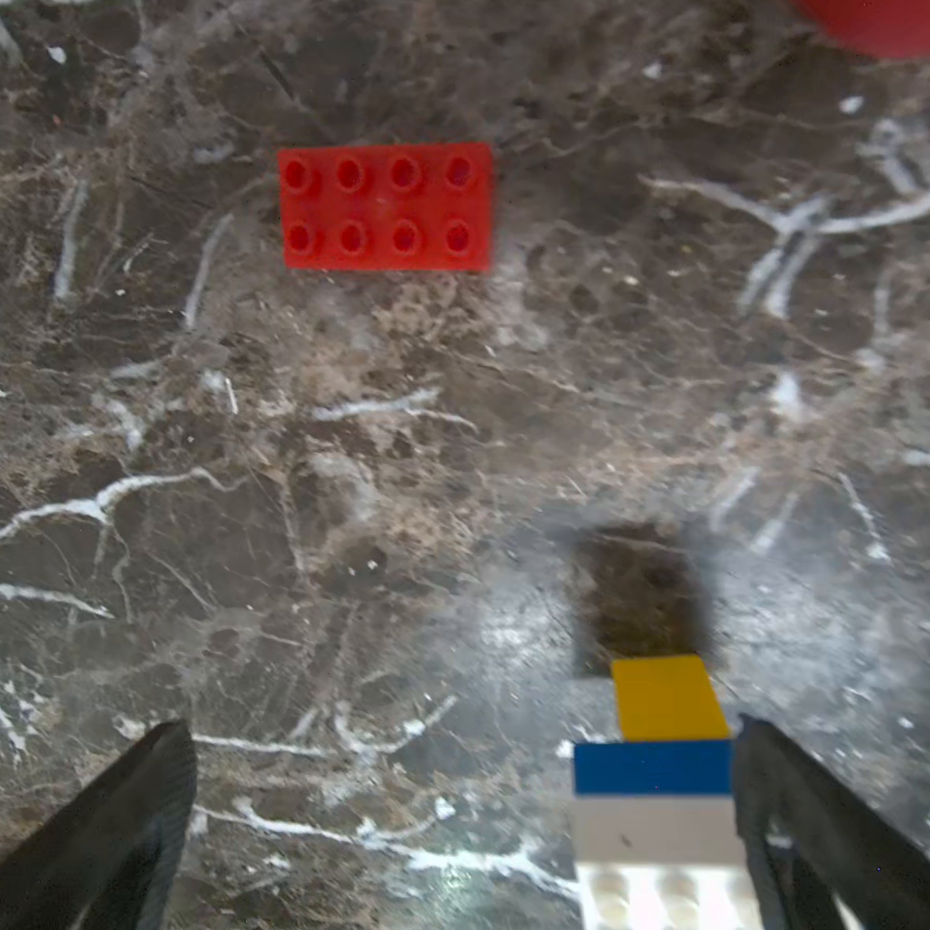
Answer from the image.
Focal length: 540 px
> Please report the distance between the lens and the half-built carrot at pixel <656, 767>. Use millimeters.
About 155 mm
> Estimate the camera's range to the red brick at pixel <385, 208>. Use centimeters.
About 15.8 cm
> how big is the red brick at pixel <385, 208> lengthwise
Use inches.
About 2.5 in
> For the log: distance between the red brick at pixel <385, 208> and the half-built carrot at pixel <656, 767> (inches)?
About 6.7 in
